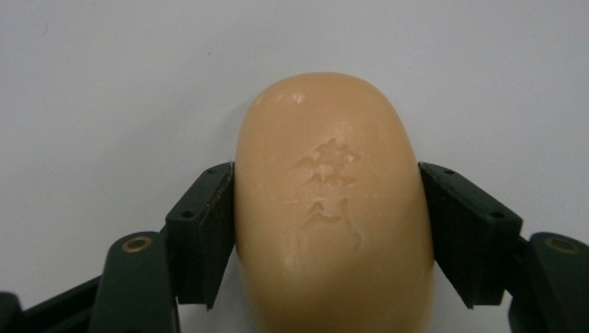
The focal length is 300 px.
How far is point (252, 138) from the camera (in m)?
0.086
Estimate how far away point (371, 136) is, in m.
0.082
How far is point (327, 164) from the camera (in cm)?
7.8
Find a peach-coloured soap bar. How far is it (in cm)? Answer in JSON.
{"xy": [332, 224], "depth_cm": 7.2}
